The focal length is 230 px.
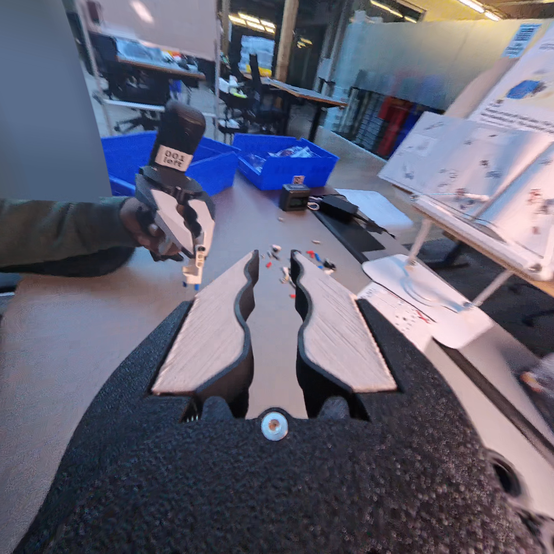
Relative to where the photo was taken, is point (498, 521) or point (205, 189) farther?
point (205, 189)

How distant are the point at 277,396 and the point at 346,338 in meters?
0.237

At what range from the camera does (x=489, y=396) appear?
0.333 metres

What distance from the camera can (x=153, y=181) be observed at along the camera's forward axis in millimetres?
277

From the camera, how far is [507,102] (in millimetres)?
340

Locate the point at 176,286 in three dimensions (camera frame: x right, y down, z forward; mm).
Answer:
(-162, 15, 375)

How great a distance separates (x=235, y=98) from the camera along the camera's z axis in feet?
7.332

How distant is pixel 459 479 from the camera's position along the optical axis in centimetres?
4.7

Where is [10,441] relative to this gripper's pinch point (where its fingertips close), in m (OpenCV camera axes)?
(-0.238, 0.161, 0.055)

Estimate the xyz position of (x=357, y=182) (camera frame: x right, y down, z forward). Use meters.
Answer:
(1.104, -1.293, 3.172)

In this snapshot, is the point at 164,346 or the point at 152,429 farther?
the point at 164,346

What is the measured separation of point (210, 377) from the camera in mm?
66

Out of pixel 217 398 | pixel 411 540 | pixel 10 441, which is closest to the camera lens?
pixel 411 540

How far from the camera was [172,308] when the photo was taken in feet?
1.125

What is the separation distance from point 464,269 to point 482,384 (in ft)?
6.937

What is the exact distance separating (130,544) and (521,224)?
1.485ft

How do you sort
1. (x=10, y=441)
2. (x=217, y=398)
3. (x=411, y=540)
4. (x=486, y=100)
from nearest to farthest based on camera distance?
(x=411, y=540) → (x=217, y=398) → (x=10, y=441) → (x=486, y=100)

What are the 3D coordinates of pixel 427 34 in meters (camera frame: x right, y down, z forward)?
(2.289, -3.687, 3.529)

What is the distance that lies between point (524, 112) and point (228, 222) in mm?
519

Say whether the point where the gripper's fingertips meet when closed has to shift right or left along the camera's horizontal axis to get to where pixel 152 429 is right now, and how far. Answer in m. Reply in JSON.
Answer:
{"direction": "left", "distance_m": 0.029}

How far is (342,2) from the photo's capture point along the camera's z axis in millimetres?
4897

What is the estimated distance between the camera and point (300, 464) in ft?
0.150

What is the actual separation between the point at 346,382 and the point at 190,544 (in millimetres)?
45

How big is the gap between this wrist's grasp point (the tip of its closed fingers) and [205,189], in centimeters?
50.5

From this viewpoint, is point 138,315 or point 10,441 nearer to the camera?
point 10,441

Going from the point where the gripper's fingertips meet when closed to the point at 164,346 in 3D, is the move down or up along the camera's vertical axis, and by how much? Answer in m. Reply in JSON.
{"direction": "down", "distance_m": 0.037}

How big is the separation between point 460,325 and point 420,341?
107 mm
